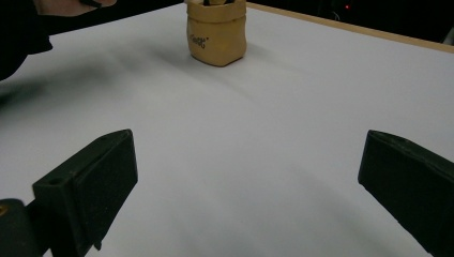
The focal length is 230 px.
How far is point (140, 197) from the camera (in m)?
0.168
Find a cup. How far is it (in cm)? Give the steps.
Pixel: (217, 35)
Endpoints: (186, 33), (244, 33)
Span in the image = 244 - 186 = 58 px
Real span: about 7.8 cm
Distance from the camera = focal length * real span / span in the image = 230 * 7.8 / 58 = 30.9 cm
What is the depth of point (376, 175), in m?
0.083
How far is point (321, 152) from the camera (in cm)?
19.1
